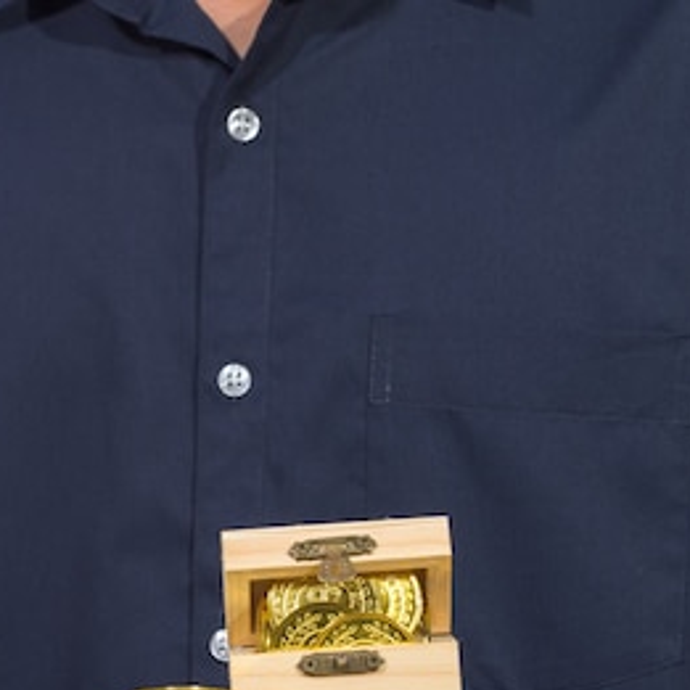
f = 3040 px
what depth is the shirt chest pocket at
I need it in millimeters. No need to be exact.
1180 millimeters
